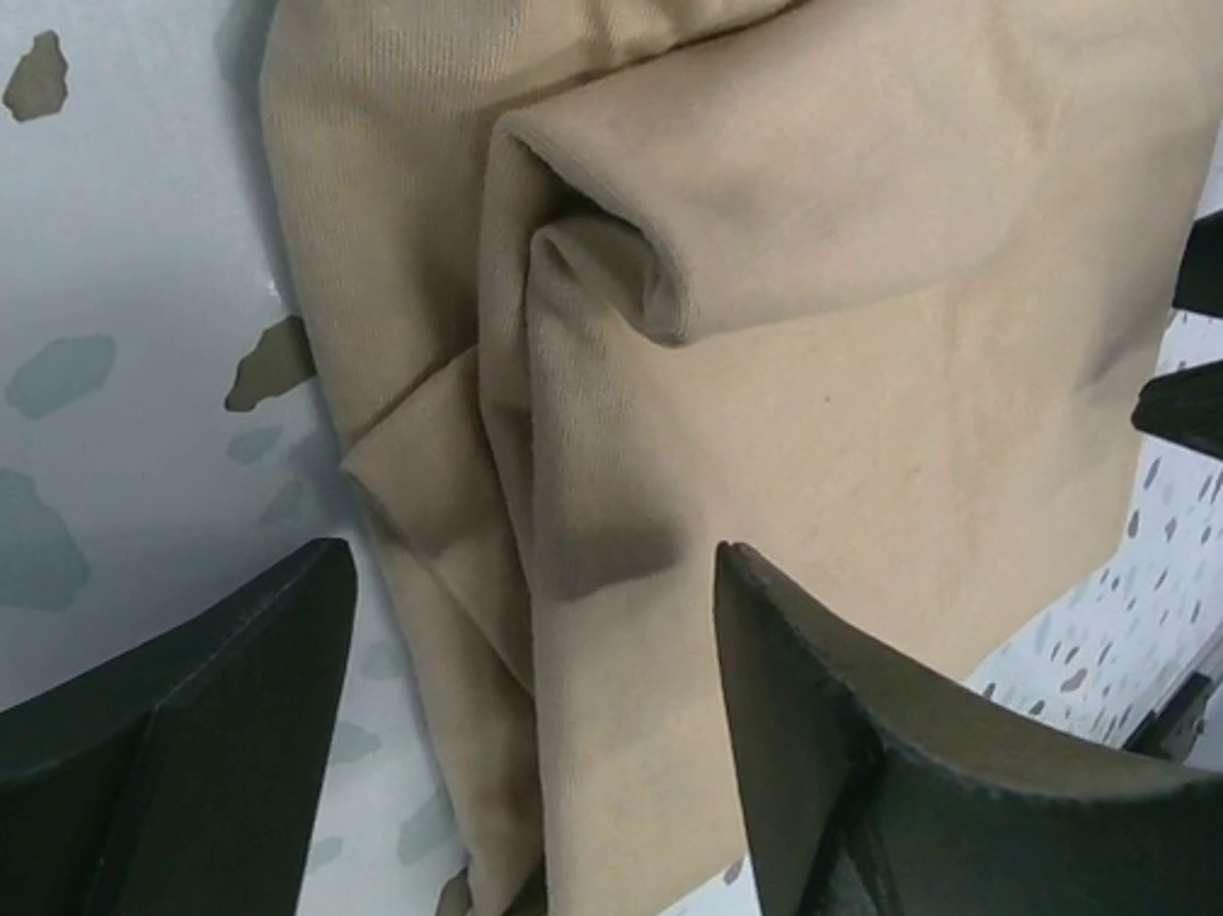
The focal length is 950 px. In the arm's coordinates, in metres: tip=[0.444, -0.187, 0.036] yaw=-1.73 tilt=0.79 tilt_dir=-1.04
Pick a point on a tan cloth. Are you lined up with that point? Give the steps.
Tan cloth: pixel (805, 284)
Spot straight below the gripper: (530, 558)
Gap right in the image ~ 0.028 m
Gap up in the image ~ 0.045 m
Image right, in the arm's axes = (cos(yaw), sin(yaw)) = (cos(-1.73), sin(-1.73)) = (-0.159, -0.987)
Image up, in the arm's axes = (-sin(yaw), cos(yaw)) = (0.987, -0.159)
Move = gap right * image right + gap up * image up = 0.028 * (-0.159, -0.987) + 0.045 * (0.987, -0.159) = (0.040, -0.035) m
New position = tip + move = (0.444, -0.187) + (0.040, -0.035) = (0.484, -0.222) m
Length of the move = sqrt(0.040**2 + (-0.035)**2) = 0.053 m
Lined up (within 0.02 m)? 0.053 >= 0.02, so no
